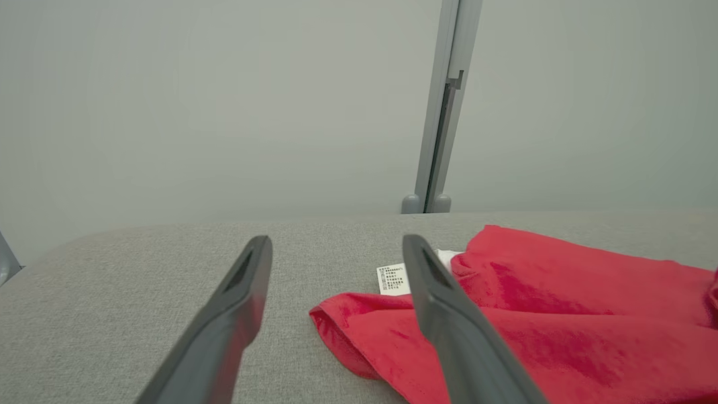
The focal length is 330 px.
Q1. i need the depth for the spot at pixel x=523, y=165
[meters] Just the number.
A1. 0.767

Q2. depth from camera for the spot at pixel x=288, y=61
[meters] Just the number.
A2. 0.610

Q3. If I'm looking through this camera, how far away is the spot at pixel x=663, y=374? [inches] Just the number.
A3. 7.4

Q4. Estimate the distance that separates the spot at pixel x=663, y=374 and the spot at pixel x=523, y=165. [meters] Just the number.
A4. 0.636

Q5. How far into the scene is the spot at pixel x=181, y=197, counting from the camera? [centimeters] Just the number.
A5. 70.8

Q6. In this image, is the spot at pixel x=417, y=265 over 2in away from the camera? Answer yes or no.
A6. Yes

